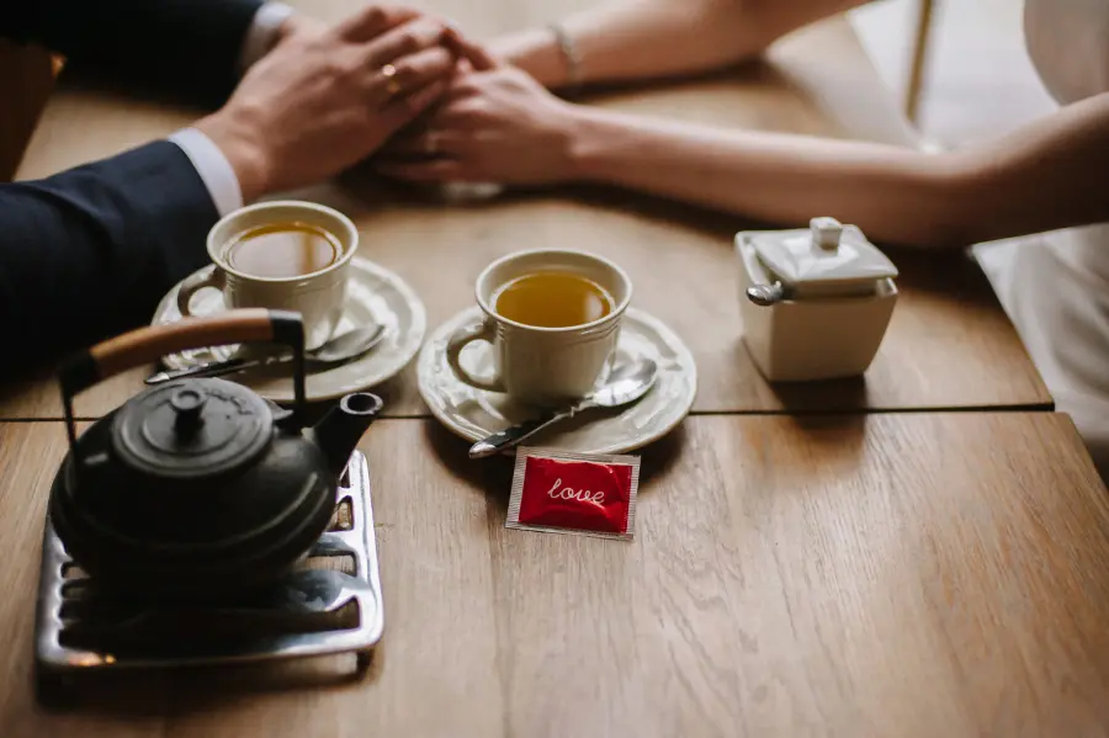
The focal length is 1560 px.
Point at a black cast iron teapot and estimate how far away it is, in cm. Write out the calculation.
Position in the image: (197, 467)
Edges: (59, 534), (375, 396)
Apparent span = √((375 − 59)² + (534 − 396)²) = 345 px
Physical span ≈ 15.3 cm
Depth = focal length × physical span ÷ apparent span = 1560 × 15.3 ÷ 345 = 69.2 cm
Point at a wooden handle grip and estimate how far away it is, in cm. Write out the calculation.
Position in the image: (179, 340)
Edges: (63, 367), (300, 316)
Apparent span = √((300 − 63)² + (367 − 316)²) = 242 px
Physical span ≈ 10.9 cm
Depth = focal length × physical span ÷ apparent span = 1560 × 10.9 ÷ 242 = 70.3 cm
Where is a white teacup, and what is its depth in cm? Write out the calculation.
Position in the image: (544, 346)
Edges: (462, 381), (630, 280)
Apparent span = √((630 − 462)² + (381 − 280)²) = 196 px
Physical span ≈ 10.6 cm
Depth = focal length × physical span ÷ apparent span = 1560 × 10.6 ÷ 196 = 84.4 cm
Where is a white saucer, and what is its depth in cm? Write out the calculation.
Position in the image: (574, 430)
Edges: (422, 391), (695, 393)
Apparent span = √((695 − 422)² + (393 − 391)²) = 273 px
Physical span ≈ 15.3 cm
Depth = focal length × physical span ÷ apparent span = 1560 × 15.3 ÷ 273 = 87.4 cm
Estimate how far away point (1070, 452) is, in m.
0.86
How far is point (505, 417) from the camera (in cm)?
86.2
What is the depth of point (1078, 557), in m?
0.80
